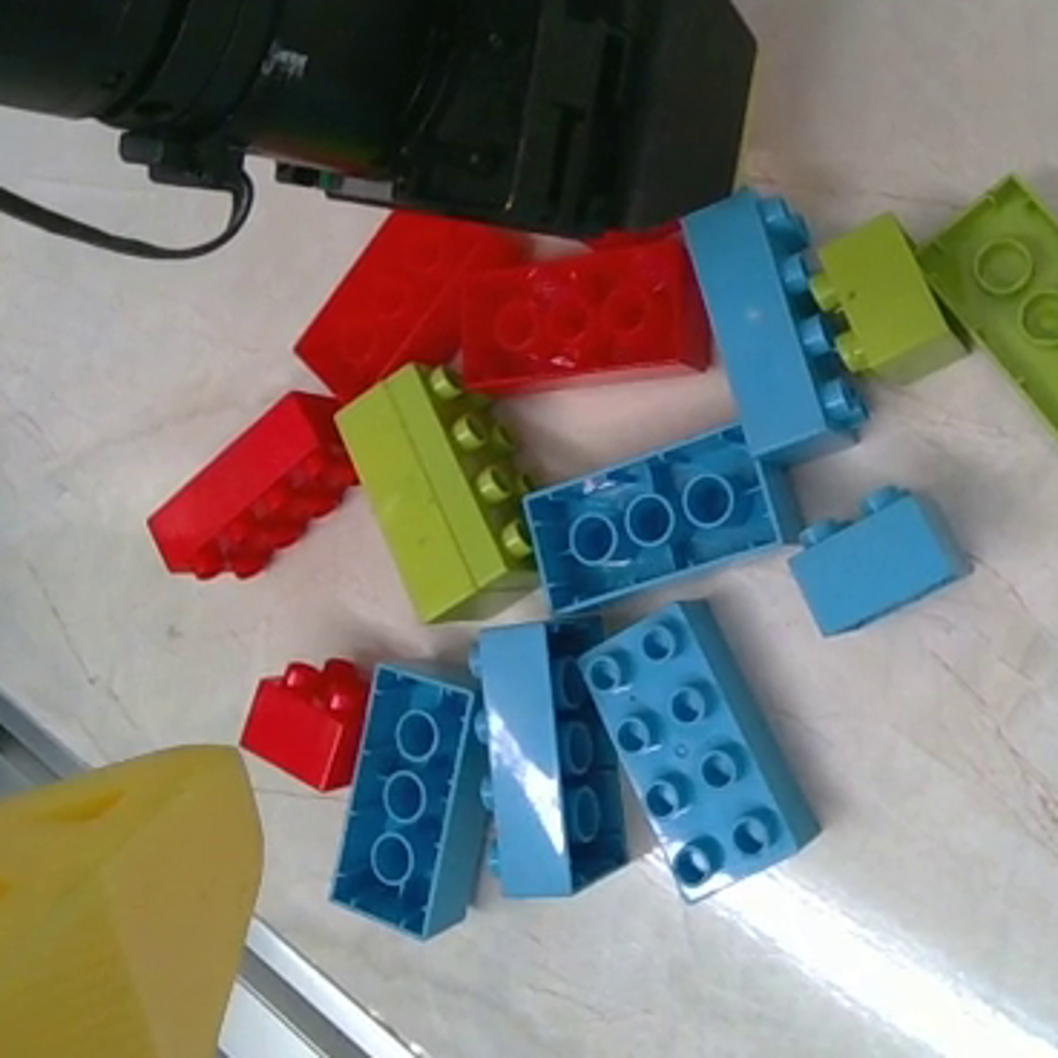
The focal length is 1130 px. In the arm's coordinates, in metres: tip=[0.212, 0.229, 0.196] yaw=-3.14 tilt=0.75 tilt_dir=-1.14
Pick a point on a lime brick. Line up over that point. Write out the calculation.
Lime brick: pixel (1056, 314)
Where the gripper would land: (968, 675)
Offset right in the picture ≈ 0.027 m
Offset up in the picture ≈ 0.081 m
Picture right, in the arm's axes = (cos(yaw), sin(yaw)) = (cos(-3.14), sin(-3.14)) = (-1.000, -0.002)
Picture up, in the arm's axes = (-sin(yaw), cos(yaw)) = (0.002, -1.000)
Move = offset right · picture right + offset up · picture up = 0.027 · (-1.000, -0.002) + 0.081 · (0.002, -1.000) = (-0.027, -0.081) m
Target = tip + move = (0.212, 0.229) + (-0.027, -0.081) = (0.185, 0.148) m
Distance to move = √((-0.027)² + (-0.081)²) = 0.085 m
Lined up to begin with (within 0.02 m)? 0.085 ≥ 0.02, so no
